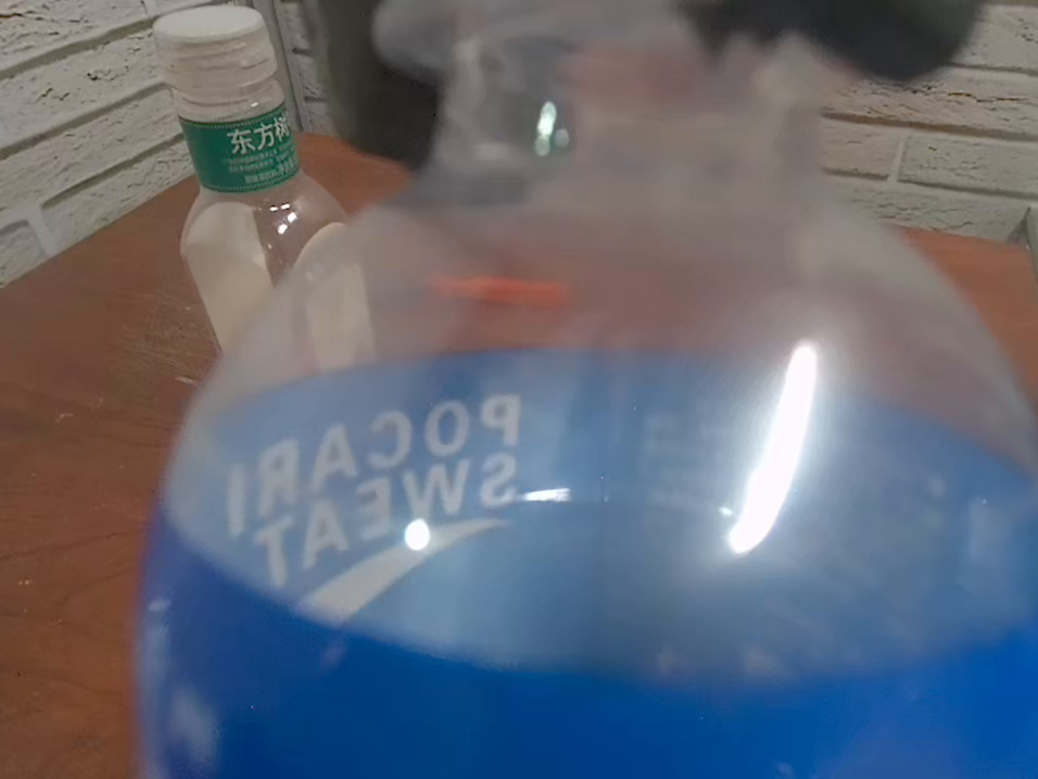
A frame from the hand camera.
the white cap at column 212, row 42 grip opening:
1.6 inches.
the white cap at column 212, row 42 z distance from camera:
10.6 inches.
